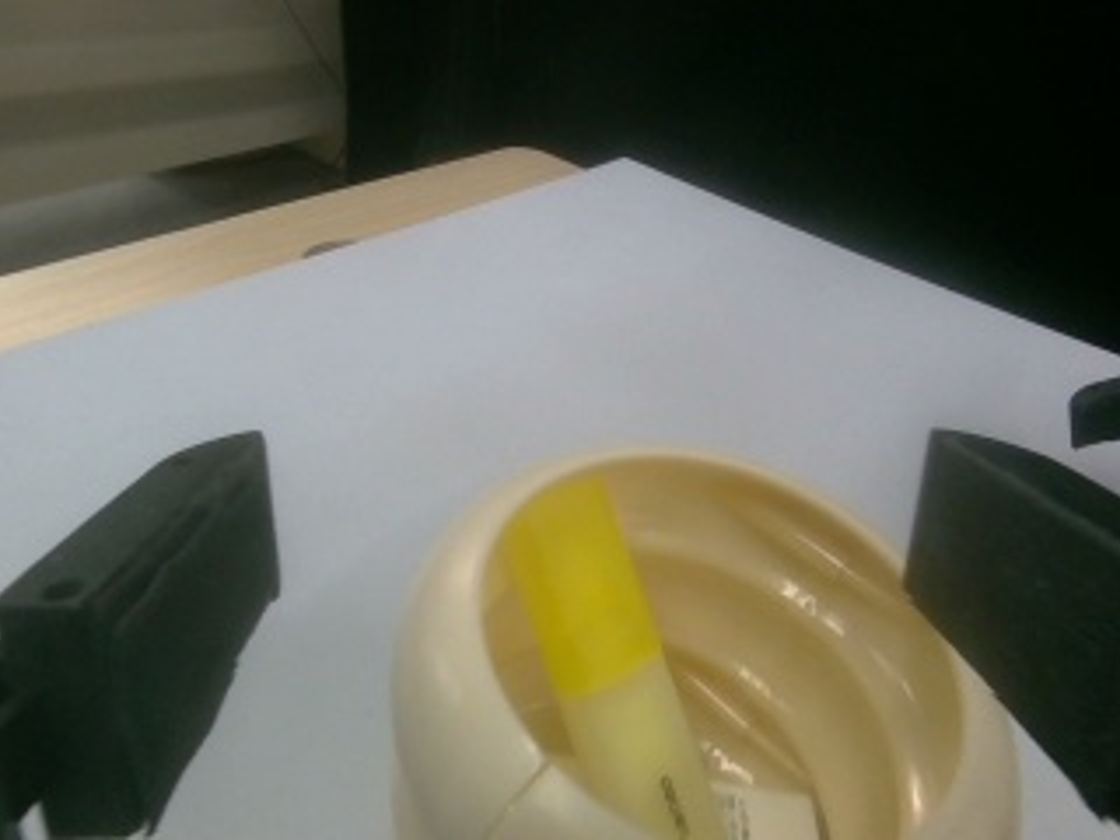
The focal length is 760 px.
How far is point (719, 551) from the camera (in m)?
0.17
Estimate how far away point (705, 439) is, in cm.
32.2
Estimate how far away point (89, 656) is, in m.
0.06
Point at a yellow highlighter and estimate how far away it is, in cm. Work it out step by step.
Pixel: (572, 568)
Opposite edges: (556, 691), (659, 655)
Size in the image = √((659 - 556)² + (691 - 655)²) = 109 px
Actual size ≈ 2.2 cm
Depth = focal length × actual size / size in the image = 760 × 2.2 / 109 = 15.3 cm
